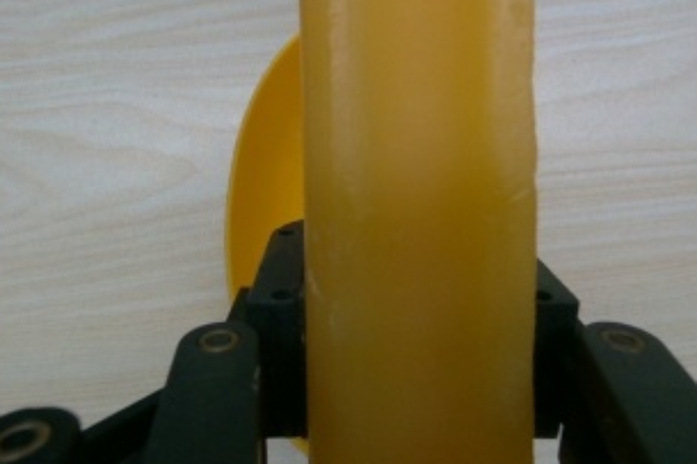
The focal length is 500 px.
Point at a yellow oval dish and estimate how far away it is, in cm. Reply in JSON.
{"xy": [263, 206], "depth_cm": 14.6}
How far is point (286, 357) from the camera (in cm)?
8.1
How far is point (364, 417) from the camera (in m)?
0.067
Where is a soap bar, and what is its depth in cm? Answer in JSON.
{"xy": [414, 14], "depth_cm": 6.0}
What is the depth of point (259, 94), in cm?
13.6
